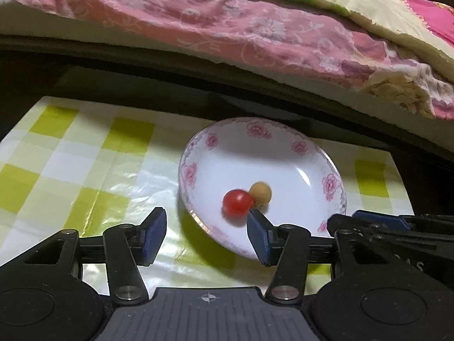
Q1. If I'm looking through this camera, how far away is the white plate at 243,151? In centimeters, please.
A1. About 31.9 centimeters.

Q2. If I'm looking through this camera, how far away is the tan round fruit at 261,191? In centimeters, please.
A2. About 26.0 centimeters.

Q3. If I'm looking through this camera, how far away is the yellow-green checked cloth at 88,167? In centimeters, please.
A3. About 27.4 centimeters.

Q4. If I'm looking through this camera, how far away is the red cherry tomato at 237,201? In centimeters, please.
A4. About 24.7 centimeters.

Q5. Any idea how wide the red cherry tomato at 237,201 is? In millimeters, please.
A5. About 30 millimeters.

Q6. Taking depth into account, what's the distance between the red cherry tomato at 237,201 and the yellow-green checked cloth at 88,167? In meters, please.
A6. About 0.166 meters.

